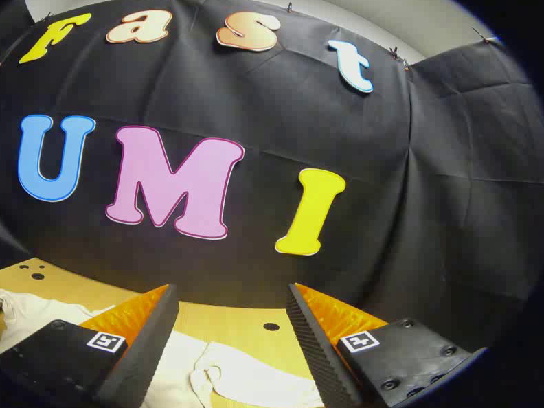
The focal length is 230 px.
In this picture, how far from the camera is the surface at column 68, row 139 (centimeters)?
40.7 cm from the camera.
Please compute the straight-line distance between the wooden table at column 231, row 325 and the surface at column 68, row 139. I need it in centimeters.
That's roughly 82.6 cm.
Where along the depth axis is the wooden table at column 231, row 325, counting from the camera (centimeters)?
It's about 60.1 cm away.
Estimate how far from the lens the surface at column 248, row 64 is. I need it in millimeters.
Estimated at 536 mm.
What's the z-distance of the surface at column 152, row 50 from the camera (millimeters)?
437 mm from the camera.
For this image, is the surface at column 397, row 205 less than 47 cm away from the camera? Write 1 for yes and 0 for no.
0
